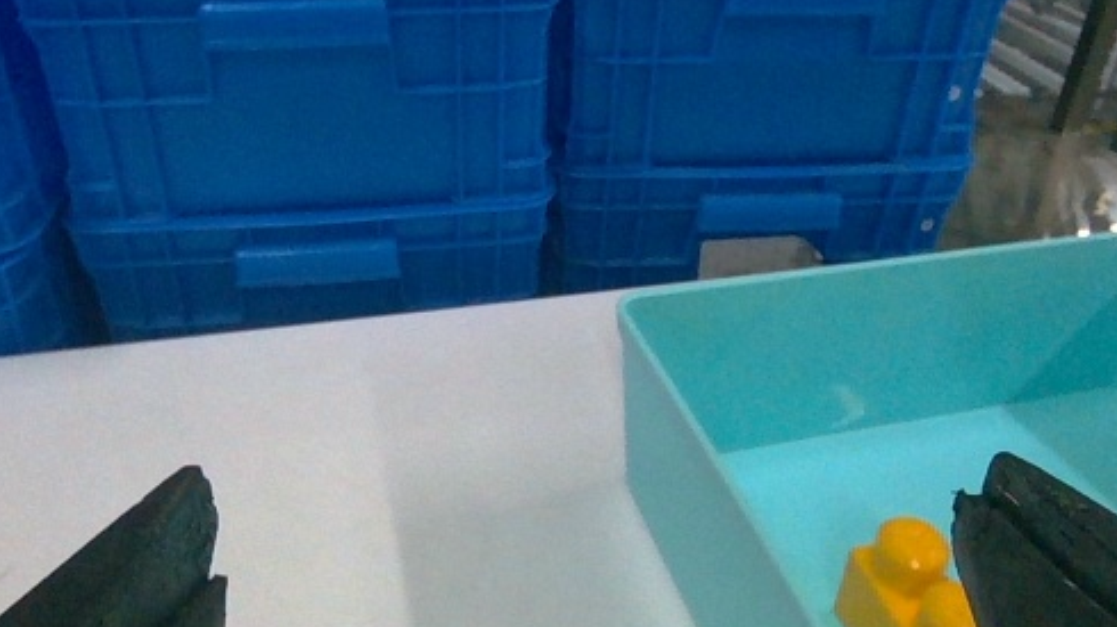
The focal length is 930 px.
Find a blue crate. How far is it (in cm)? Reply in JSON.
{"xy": [707, 53], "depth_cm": 60.7}
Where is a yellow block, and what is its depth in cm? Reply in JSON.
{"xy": [903, 614], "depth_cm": 32.4}
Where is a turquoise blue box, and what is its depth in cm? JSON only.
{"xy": [808, 406], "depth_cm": 46.0}
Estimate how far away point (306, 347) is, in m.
0.545
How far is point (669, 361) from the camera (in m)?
0.425
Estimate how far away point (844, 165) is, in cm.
66.1
